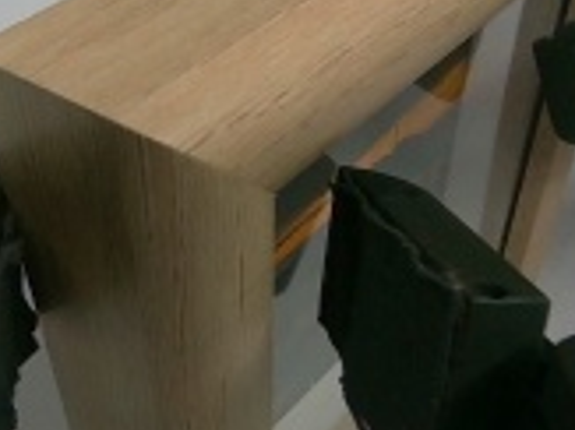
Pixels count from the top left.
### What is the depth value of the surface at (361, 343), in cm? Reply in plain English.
It's about 8.8cm away.

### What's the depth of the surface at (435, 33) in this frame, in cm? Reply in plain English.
The surface at (435, 33) sits about 9.1cm away.

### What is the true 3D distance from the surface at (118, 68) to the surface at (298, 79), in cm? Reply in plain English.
approx 1.7cm

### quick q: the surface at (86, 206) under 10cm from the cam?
Yes.

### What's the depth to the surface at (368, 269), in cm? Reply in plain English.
Around 8.7cm.

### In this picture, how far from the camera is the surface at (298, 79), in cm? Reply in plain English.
It's 7.5cm away.

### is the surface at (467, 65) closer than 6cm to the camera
No.

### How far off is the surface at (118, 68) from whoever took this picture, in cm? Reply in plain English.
Close to 7.2cm.

